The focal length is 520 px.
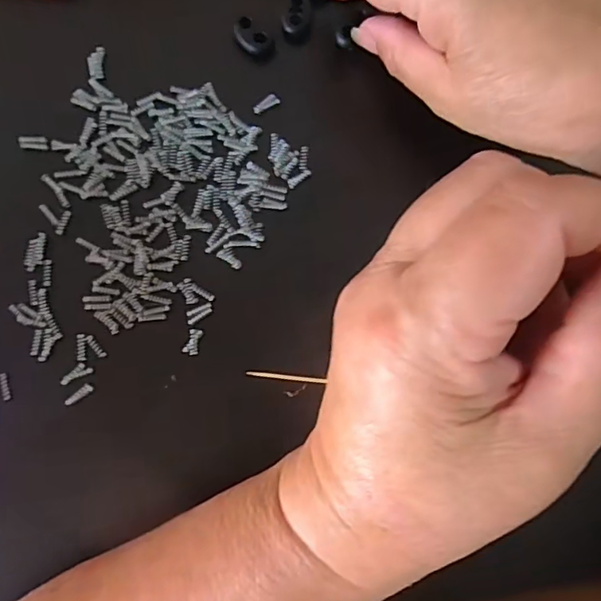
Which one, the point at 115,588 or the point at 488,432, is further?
the point at 115,588

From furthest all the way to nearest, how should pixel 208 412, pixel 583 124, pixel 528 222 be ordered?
pixel 208 412
pixel 583 124
pixel 528 222

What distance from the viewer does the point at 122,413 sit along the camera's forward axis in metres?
0.224

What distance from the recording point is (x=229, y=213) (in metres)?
0.234

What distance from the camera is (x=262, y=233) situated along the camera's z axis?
0.233m

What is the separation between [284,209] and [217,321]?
0.058 metres

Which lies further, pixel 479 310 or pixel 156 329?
pixel 156 329

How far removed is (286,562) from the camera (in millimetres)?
144

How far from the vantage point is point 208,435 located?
22.1 cm

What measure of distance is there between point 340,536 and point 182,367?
0.111 m

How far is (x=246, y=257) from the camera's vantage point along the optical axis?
232mm

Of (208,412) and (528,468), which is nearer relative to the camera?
(528,468)

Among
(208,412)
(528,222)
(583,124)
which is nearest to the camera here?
(528,222)

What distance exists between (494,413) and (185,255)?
154 mm

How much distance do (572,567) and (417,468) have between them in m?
0.235

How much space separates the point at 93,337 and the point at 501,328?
176mm

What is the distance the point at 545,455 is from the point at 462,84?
13.2cm

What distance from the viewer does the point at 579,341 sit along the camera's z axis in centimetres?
11.8

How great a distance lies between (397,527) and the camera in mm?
129

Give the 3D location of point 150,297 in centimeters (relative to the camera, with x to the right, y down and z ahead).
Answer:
(-6.5, -0.1, 22.8)

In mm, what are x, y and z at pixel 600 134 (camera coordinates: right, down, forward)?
(99, -55, 173)

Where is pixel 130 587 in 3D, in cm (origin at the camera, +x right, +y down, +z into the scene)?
(-5.2, 8.7, 16.1)

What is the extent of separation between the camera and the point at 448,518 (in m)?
0.124
